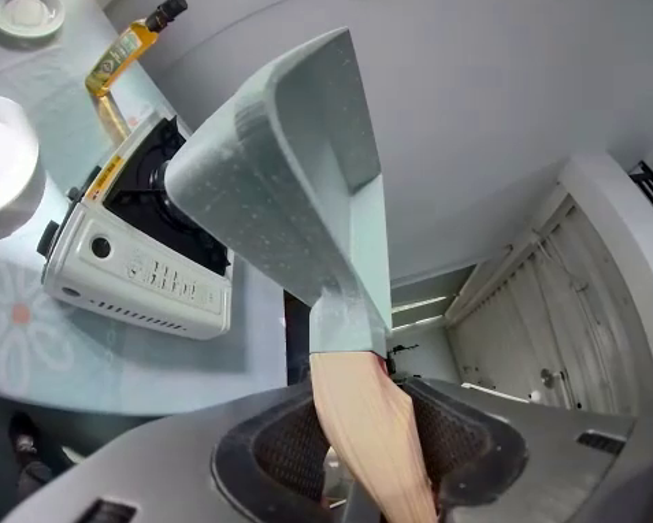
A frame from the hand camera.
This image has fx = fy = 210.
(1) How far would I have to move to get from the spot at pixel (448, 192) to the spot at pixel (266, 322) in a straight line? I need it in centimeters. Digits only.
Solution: 102.9
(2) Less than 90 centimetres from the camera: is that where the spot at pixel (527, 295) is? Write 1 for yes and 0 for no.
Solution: 0
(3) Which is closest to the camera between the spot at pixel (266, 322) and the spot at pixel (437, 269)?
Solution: spot at pixel (266, 322)
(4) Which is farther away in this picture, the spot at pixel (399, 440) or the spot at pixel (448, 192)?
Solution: spot at pixel (448, 192)
